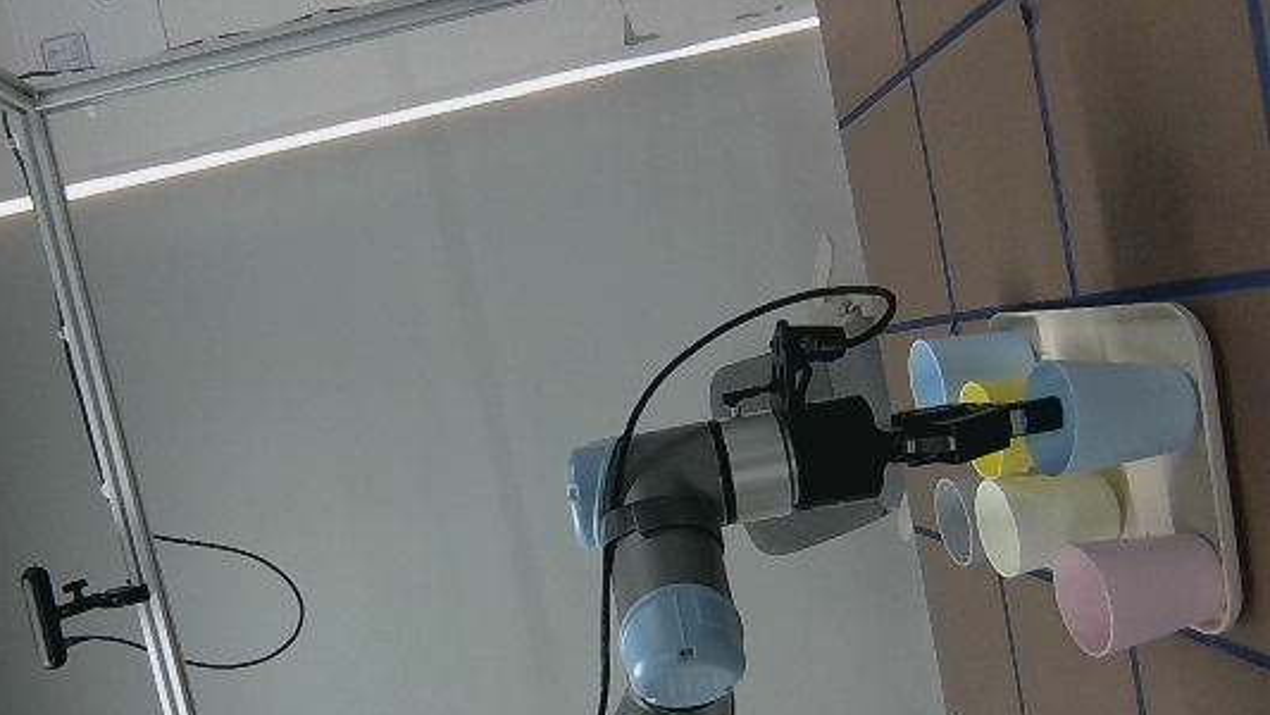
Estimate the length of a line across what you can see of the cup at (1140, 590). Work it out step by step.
True size ~ 6.4 cm
Edge pixels: (1132, 540), (1148, 639)
Size in the image = sqrt((1148 - 1132)**2 + (639 - 540)**2) = 100 px
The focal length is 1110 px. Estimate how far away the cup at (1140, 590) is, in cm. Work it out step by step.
Depth = focal length * true size / size in the image = 1110 * 6.4 / 100 = 71.0 cm
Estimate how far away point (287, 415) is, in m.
2.553
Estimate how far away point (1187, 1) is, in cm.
62.8
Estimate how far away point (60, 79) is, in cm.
131.3
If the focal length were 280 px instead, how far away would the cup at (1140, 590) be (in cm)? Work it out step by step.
Depth = focal length * true size / size in the image = 280 * 6.4 / 100 = 17.9 cm
